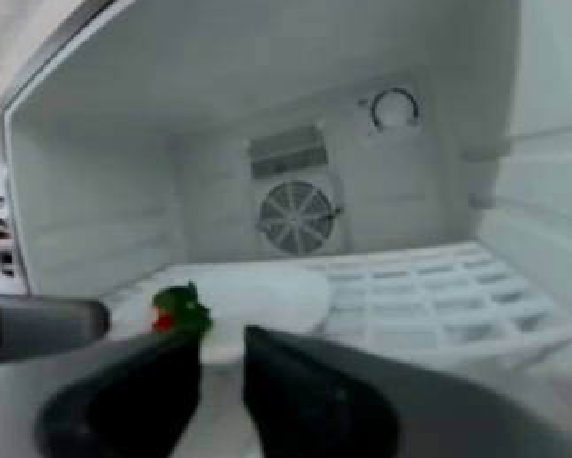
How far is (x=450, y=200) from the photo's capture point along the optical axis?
0.254 m

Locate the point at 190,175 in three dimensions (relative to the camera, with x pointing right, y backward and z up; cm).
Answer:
(-12.4, -32.9, 7.0)

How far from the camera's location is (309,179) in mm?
287

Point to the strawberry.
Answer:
(177,313)

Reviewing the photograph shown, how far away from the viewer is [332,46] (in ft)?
0.582

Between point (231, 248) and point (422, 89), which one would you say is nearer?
point (422, 89)

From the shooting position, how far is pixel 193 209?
1.106ft

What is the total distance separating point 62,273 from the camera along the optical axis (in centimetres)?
18.9

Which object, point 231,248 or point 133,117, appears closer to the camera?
point 133,117

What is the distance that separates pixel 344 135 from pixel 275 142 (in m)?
0.075

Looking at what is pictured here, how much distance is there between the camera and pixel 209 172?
1.048ft

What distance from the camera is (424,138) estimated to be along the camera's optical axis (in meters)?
0.251

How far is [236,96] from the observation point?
23.6 cm

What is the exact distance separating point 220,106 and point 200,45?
0.113 m

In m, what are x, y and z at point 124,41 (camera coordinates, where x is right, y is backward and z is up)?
(-0.089, -0.113, 0.110)

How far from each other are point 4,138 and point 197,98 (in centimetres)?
18.7

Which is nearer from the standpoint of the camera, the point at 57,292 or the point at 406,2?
the point at 406,2

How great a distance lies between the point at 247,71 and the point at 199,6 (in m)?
0.089
